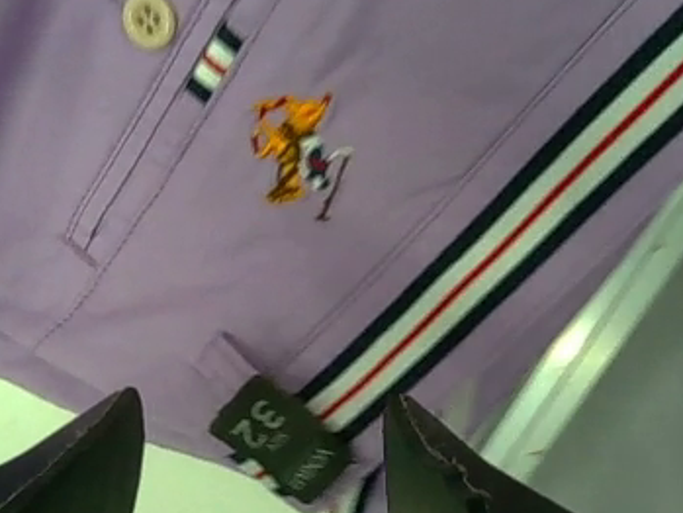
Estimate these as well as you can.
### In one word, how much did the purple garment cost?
Unknown

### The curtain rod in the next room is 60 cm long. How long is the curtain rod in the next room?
The curtain rod in the next room is 60 cm long.

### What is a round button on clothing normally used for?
Fastening the clothing closed

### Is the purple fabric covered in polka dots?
No, the purple fabric doesn't have polka dots.

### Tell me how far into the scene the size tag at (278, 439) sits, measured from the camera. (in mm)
200

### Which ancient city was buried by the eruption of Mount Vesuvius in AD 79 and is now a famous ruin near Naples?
Pompeii

